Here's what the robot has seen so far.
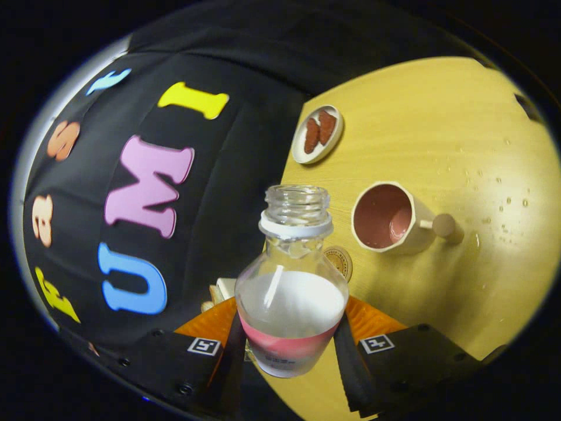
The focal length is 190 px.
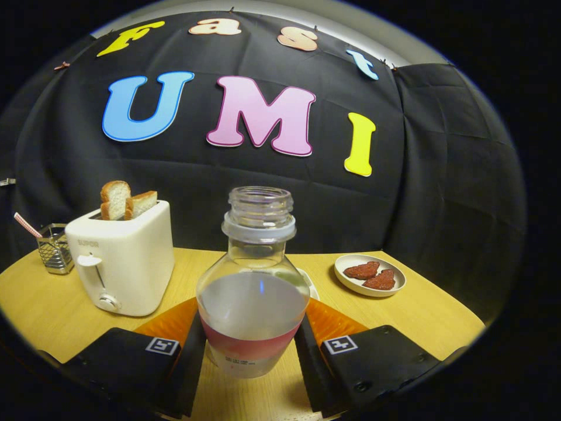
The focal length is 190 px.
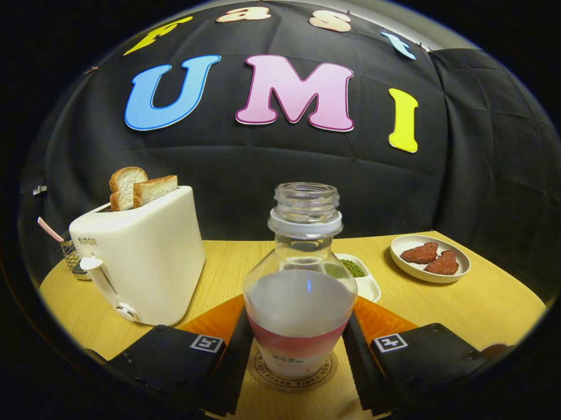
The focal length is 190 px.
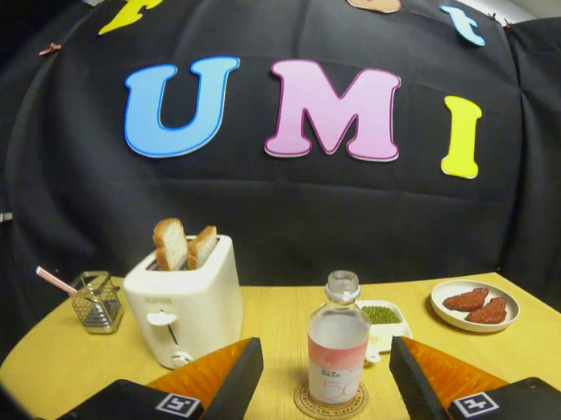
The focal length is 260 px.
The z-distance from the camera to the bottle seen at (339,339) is 0.191 m.
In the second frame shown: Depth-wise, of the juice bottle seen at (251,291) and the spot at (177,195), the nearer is the juice bottle seen at (251,291).
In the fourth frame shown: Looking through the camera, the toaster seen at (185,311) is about 0.266 m away.
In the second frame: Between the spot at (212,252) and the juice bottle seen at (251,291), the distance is 0.434 m.
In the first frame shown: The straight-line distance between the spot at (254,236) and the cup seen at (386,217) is 0.574 m.
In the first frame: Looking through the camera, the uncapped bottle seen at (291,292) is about 0.076 m away.
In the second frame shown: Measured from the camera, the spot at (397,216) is 0.932 m away.
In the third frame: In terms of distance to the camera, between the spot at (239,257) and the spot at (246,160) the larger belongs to the spot at (246,160).
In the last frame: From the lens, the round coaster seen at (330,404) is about 0.214 m away.
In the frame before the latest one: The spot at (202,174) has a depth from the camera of 0.490 m.
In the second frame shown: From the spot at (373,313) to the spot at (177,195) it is 0.615 m.
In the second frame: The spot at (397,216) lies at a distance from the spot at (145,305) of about 1.131 m.
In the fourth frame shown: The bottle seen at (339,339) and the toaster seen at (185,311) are 0.175 m apart.
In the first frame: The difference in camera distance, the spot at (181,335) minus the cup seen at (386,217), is -0.168 m.
